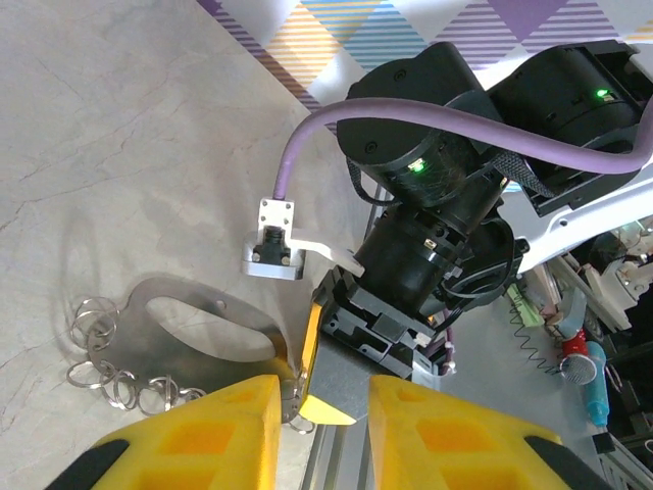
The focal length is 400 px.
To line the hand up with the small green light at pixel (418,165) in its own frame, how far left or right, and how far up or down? 45 mm right, 24 mm up
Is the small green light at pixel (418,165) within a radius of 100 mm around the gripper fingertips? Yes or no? No
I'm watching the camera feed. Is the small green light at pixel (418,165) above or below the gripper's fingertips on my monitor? Above
